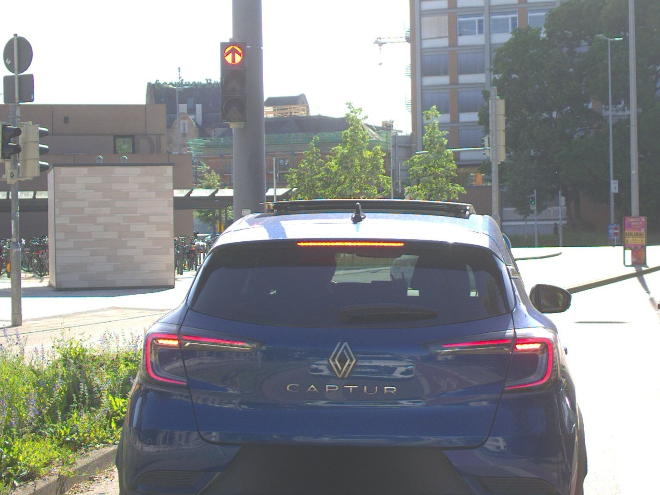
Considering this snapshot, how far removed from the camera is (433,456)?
4.89m

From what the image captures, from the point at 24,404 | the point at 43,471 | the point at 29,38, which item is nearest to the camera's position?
the point at 43,471

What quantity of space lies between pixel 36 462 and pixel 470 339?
3.54 metres

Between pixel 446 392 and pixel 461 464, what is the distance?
255 mm

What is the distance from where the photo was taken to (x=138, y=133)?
70.3 meters

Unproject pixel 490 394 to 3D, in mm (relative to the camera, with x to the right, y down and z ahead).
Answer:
(565, 513, 4976)

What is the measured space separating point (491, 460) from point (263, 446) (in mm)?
796

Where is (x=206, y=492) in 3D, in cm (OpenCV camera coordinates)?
(-44, 86, 503)

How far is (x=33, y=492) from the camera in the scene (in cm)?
741

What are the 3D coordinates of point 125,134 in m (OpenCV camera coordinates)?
(-10.11, -5.56, 70.01)

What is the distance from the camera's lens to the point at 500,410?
4987mm

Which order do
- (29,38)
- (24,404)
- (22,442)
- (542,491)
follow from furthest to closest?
(29,38) → (24,404) → (22,442) → (542,491)

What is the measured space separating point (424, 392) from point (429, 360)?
0.11m

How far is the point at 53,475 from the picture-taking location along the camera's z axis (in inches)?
305

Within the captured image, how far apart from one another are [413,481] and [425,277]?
741 mm

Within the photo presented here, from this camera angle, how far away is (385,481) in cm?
501

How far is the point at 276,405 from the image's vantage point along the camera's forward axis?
4984 mm

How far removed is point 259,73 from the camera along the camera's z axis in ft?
46.8

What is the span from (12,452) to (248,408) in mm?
3103

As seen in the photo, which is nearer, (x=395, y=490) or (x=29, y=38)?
(x=395, y=490)

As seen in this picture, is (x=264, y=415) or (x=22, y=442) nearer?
(x=264, y=415)

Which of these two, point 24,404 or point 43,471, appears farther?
point 24,404

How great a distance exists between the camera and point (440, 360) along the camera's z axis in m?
4.89
